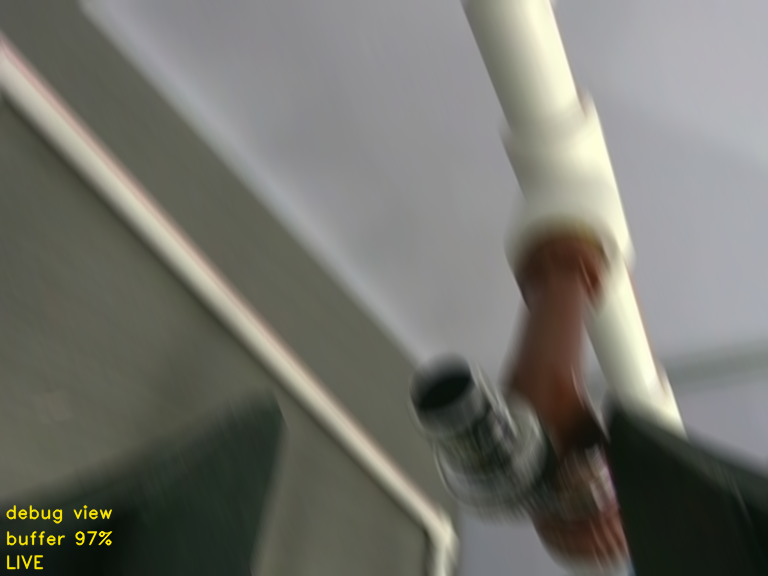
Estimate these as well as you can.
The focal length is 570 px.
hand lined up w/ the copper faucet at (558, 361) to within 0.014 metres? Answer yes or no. no
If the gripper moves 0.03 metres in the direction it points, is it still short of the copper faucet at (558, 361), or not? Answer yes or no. no
